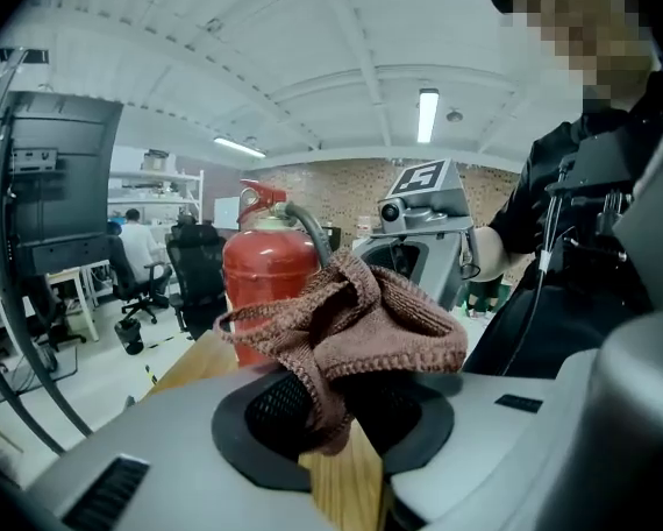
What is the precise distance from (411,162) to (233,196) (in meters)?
4.379

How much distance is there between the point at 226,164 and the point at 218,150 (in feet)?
1.528

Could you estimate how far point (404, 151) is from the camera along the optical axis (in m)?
2.829

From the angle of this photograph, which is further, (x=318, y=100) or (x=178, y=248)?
(x=318, y=100)

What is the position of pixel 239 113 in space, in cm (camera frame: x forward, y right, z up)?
(204.9, -145.8, 241.0)

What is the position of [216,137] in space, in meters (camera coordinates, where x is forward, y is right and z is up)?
(2.117, -1.822, 2.032)

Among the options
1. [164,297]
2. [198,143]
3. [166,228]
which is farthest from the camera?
[198,143]

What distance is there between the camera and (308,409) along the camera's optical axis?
8.6 centimetres

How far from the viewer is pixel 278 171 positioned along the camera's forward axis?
3.774m

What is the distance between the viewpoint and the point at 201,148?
2695mm

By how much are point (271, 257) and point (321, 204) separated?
12.060 feet

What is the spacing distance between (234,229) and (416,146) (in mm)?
4544

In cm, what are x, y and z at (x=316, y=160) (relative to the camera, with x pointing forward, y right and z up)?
(341.7, -30.4, 225.7)

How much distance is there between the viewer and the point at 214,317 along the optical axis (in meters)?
1.119

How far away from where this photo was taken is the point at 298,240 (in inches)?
7.71

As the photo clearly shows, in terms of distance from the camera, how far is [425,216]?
0.143m

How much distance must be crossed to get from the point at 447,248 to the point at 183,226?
1652 mm

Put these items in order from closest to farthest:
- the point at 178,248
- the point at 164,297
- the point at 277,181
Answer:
the point at 178,248 → the point at 164,297 → the point at 277,181

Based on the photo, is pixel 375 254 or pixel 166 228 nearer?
pixel 375 254

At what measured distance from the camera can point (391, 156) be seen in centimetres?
292.9

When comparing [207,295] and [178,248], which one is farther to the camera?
[207,295]

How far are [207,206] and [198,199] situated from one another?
142.2cm

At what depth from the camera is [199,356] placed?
432mm
